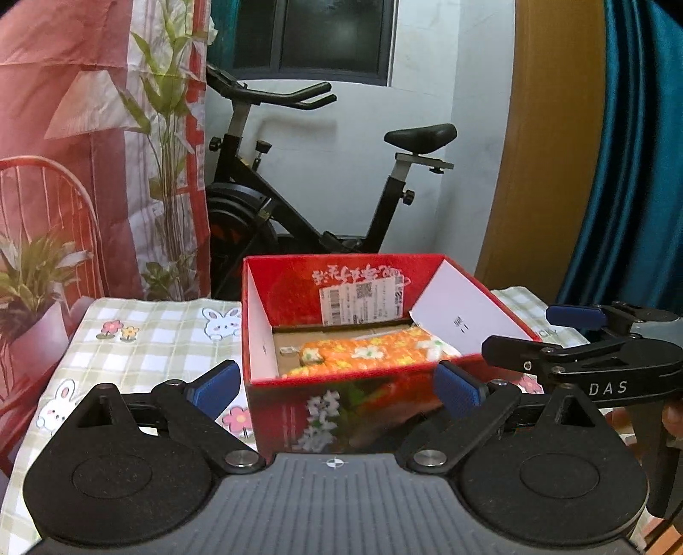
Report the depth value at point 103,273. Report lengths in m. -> It's about 0.522 metres away.
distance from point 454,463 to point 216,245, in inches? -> About 46.8 inches, straight-line.
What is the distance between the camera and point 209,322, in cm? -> 48.8 centimetres.
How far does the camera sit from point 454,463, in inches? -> The depth is 2.2 inches.
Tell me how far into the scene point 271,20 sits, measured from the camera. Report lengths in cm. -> Its depth is about 106.5 centimetres.
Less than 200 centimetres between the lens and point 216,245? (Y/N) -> Y.
